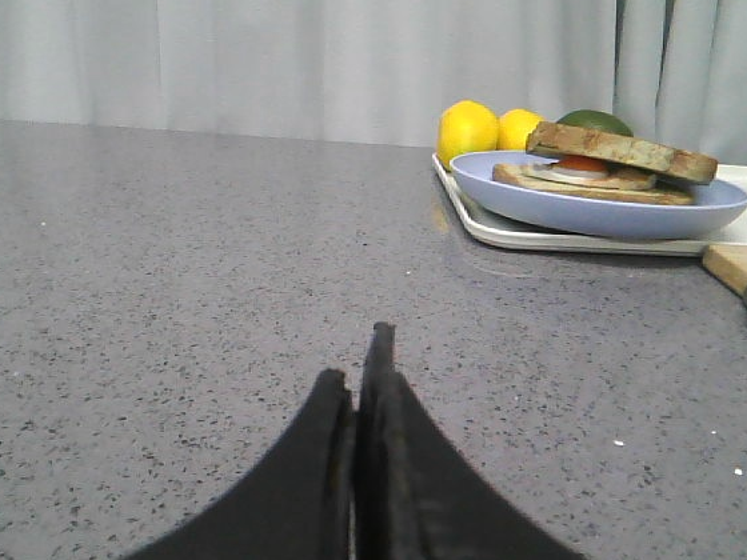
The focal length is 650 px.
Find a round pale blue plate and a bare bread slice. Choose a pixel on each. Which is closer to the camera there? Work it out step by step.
Round pale blue plate: pixel (572, 212), depth ~ 43.2 cm
Bare bread slice: pixel (551, 139), depth ~ 49.3 cm
Compare the depths: 43.2 < 49.3
Answer: round pale blue plate
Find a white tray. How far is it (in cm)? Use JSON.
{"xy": [487, 226], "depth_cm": 49.2}
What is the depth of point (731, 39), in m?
0.75
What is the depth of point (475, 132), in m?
0.63
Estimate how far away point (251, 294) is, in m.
0.37
